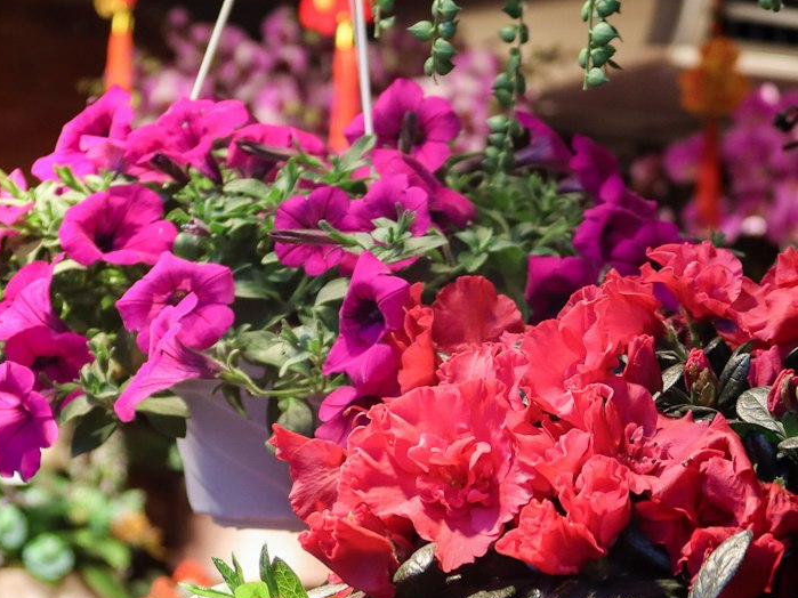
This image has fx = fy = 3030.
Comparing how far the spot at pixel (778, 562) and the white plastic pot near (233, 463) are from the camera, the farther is the white plastic pot near (233, 463).
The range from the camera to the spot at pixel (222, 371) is 1.80 m.
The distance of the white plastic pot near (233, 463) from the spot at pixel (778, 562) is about 0.47 m.
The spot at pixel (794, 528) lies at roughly 1.54 m from the camera.
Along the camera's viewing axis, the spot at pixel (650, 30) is 3.87 m out.
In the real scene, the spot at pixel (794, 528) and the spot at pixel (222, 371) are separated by 0.40 m, point to point.
